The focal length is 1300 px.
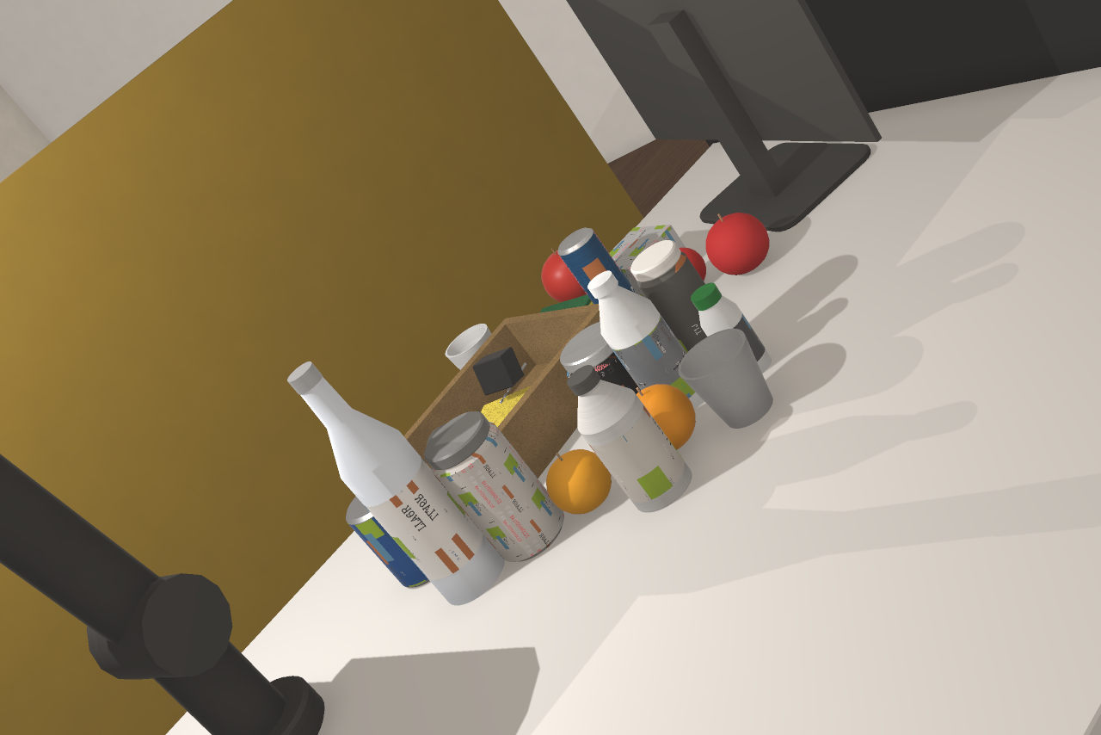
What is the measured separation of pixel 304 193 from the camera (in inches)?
76.65

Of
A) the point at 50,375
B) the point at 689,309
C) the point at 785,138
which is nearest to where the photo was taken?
the point at 689,309

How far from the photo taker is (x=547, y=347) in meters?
1.691

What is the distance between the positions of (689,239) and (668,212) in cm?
13.5

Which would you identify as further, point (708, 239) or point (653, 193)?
point (653, 193)

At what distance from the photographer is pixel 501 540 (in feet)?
4.415

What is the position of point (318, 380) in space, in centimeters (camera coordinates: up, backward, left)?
(-1.3, -127.5, 22.7)

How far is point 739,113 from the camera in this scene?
1646mm

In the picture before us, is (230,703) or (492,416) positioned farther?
(492,416)

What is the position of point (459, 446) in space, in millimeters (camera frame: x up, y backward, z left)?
(-79, -1299, 91)

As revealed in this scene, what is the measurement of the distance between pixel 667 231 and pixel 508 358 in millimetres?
277

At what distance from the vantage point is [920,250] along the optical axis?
4.548 feet

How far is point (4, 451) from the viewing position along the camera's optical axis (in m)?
1.711

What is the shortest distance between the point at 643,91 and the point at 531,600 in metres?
0.839

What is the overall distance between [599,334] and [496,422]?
207mm

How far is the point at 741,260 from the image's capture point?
1.551 meters

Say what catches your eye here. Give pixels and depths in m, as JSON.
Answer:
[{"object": "bottle", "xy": [629, 441], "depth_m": 1.253}, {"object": "monitor", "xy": [740, 94], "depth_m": 1.629}]

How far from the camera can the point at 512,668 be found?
48.21 inches
